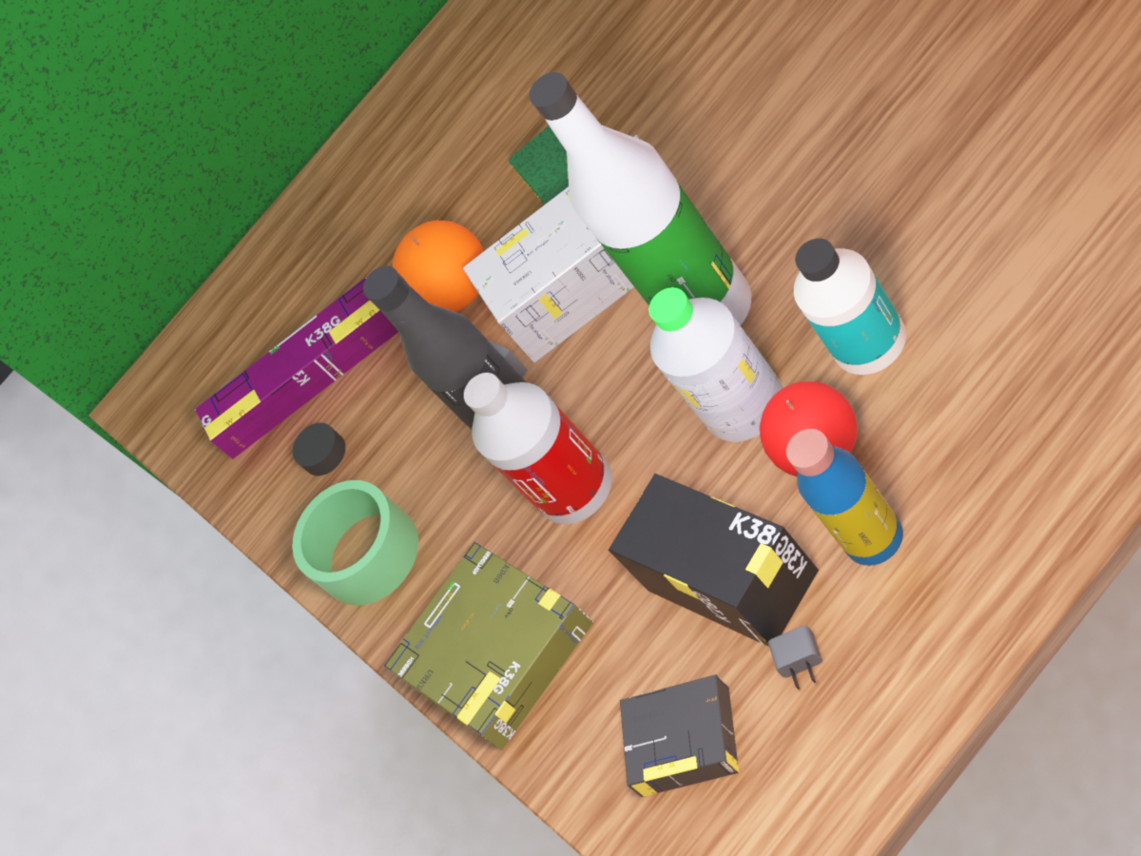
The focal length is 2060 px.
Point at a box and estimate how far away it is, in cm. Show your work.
Position in the image: (295, 371)
Edge pixels: (277, 345), (316, 395)
Apparent size = √((316 - 277)² + (395 - 345)²) = 63 px
Physical size ≈ 5.6 cm
Distance = focal length × physical size / apparent size = 2060 × 5.6 / 63 = 183.1 cm
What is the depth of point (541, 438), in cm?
156.6
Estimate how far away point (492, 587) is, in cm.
161.6
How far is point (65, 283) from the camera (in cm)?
191.3
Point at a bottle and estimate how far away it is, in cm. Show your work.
Position in the image: (637, 205)
Edge pixels: (593, 233), (674, 176)
Apparent size = √((674 - 593)² + (233 - 176)²) = 99 px
Physical size ≈ 7.4 cm
Distance = focal length × physical size / apparent size = 2060 × 7.4 / 99 = 154.0 cm
